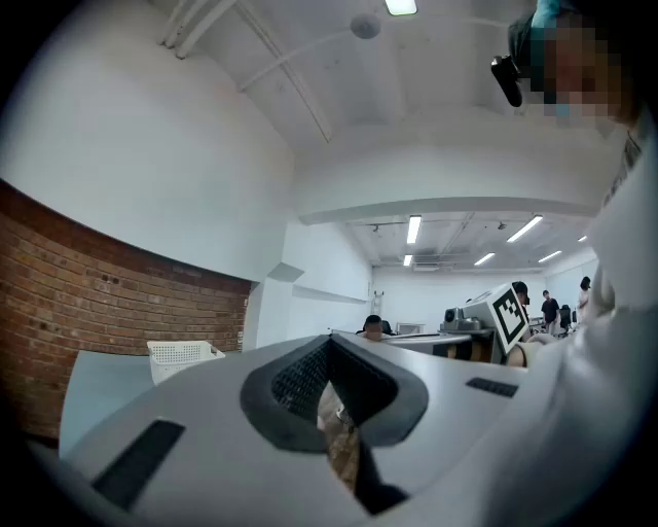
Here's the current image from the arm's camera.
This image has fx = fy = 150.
Q: Which is at less depth: pixel [371, 129] or pixel [218, 162]?
A: pixel [218, 162]
Q: Which is nearest the camera out of pixel [306, 147] and pixel [207, 302]?
A: pixel [207, 302]
Q: What's the depth to pixel [360, 214]? Round it.
A: 1.4m
Q: Distance from camera: which is greater, pixel [266, 319] or pixel [285, 206]?
A: pixel [285, 206]
